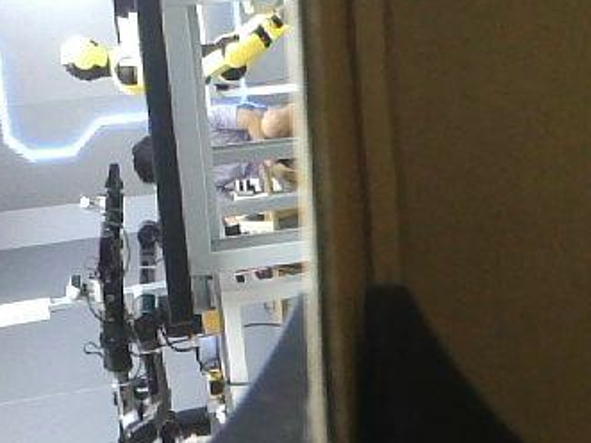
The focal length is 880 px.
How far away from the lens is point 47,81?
346.2 cm

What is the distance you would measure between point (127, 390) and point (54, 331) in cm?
178.0

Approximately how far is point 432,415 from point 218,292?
4.845ft

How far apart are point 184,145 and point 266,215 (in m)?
0.76

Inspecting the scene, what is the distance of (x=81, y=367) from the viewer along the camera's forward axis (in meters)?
3.16

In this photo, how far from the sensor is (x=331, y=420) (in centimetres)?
8.8

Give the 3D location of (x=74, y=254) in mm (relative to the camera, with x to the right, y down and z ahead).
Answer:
(-881, 125, 3631)

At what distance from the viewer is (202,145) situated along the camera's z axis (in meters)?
1.45

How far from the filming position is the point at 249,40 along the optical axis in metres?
2.21

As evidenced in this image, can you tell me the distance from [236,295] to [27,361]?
182.8 centimetres

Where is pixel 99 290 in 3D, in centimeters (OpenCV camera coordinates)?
(-34.4, 11.8, 160.5)

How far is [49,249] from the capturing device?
3663 millimetres

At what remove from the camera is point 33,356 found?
321.2 centimetres

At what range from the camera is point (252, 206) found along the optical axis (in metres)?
2.12

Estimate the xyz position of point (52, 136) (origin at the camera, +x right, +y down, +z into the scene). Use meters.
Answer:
(-0.960, -0.341, 3.551)

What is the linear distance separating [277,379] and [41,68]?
11.609ft

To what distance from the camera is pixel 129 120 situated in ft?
11.62
